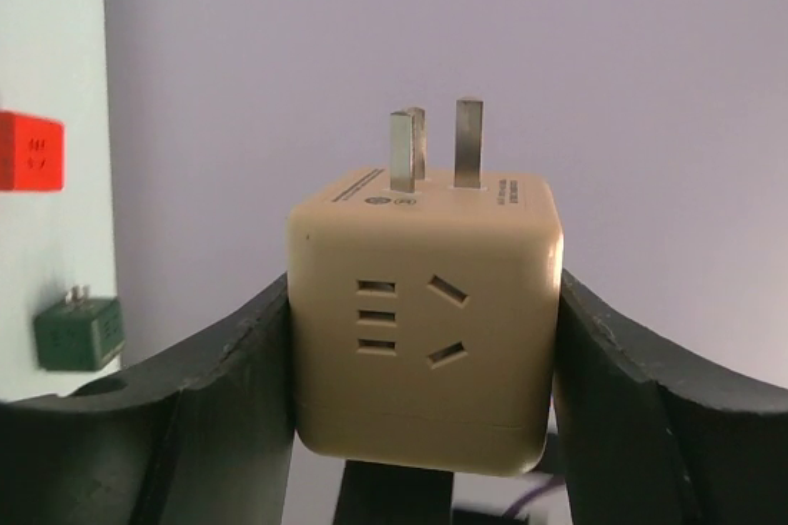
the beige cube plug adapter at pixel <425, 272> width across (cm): 5.2
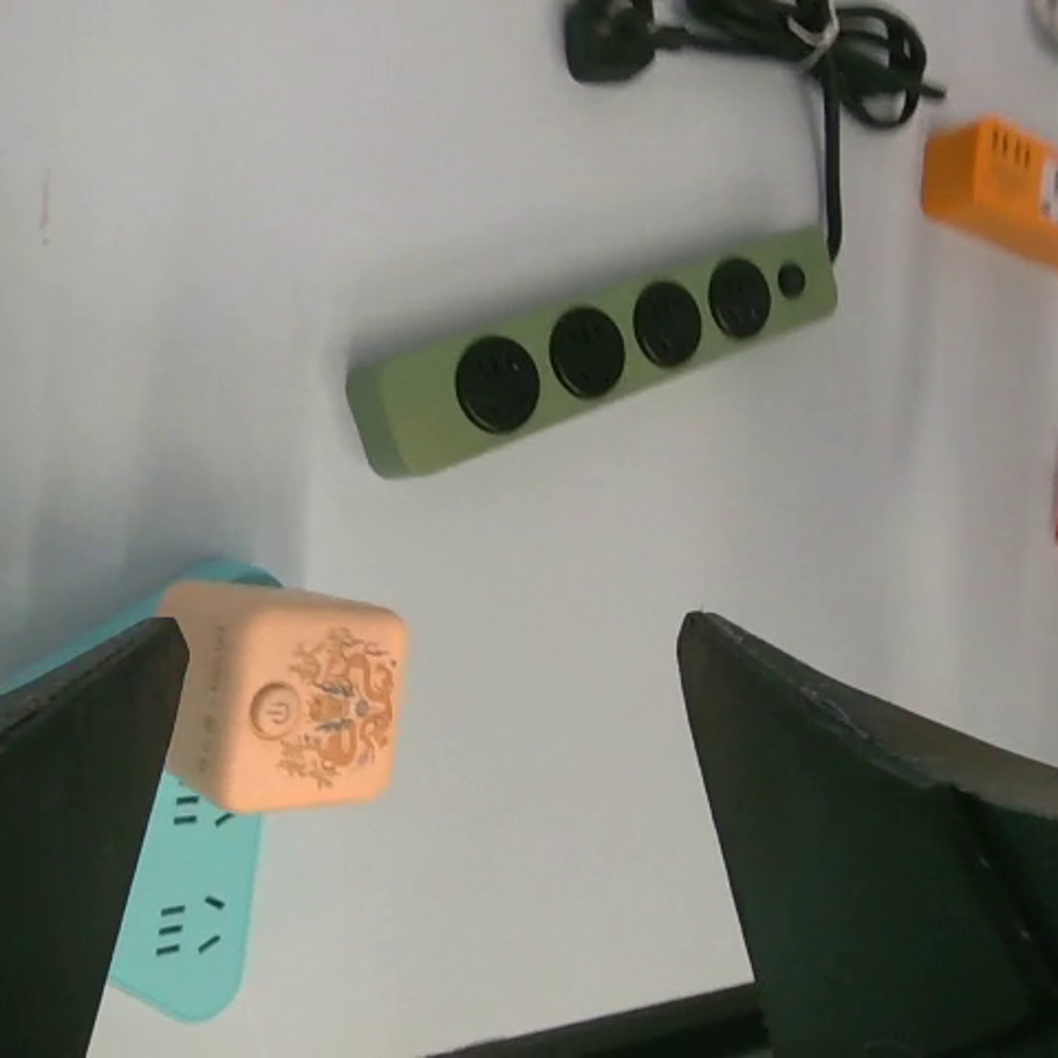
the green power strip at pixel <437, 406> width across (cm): 4.1
